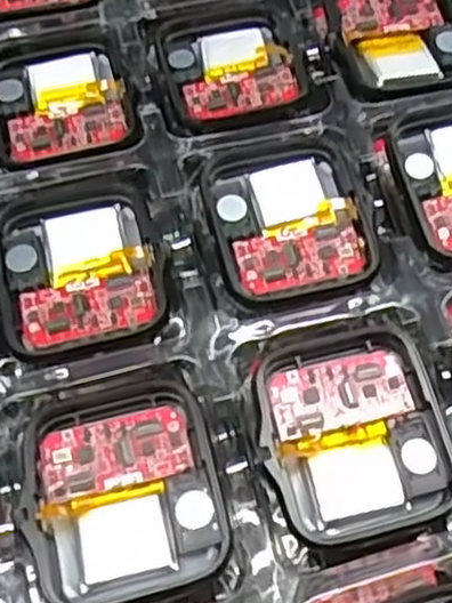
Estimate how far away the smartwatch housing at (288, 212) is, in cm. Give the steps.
Edges: (208, 234), (361, 202)
Real size ≈ 3.8 cm
Size in pixels = √((361 - 208)² + (234 - 202)²) = 156 px
Focal length ≈ 820 px
Depth = focal length · real size / size in pixels = 820 · 3.8 / 156 = 20.0 cm
